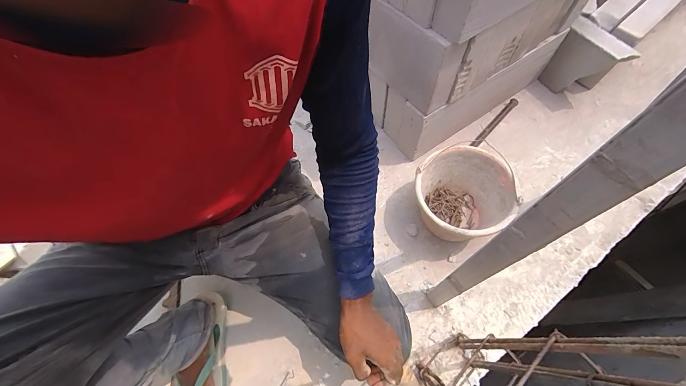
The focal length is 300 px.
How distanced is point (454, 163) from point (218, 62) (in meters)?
0.701

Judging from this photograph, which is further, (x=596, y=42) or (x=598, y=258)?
(x=596, y=42)

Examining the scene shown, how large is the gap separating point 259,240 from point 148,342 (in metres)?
0.276

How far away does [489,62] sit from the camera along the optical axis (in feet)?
2.509

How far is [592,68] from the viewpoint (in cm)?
93.8

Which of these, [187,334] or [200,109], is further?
[187,334]

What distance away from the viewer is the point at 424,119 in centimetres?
77.6

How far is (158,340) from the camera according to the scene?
54.8 centimetres

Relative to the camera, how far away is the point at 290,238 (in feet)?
1.728

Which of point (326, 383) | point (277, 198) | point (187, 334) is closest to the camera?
point (277, 198)

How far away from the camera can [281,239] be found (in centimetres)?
52.3

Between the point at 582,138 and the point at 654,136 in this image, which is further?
the point at 582,138

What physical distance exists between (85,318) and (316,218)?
13.66 inches

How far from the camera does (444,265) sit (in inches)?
30.56

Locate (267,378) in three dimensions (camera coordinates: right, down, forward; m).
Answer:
(-0.170, 0.420, 0.681)

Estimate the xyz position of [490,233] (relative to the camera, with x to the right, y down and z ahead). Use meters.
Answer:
(0.320, 0.088, 0.655)

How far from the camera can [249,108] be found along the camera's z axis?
0.309 metres

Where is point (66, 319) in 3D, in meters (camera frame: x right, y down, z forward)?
(-0.341, 0.156, 0.371)

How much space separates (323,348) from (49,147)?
0.657 meters

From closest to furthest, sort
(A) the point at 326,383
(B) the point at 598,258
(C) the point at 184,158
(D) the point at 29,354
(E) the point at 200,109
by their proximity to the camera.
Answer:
(E) the point at 200,109 → (C) the point at 184,158 → (D) the point at 29,354 → (A) the point at 326,383 → (B) the point at 598,258

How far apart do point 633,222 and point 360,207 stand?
819 millimetres

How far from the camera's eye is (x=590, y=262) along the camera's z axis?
767 mm

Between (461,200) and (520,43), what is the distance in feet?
1.422
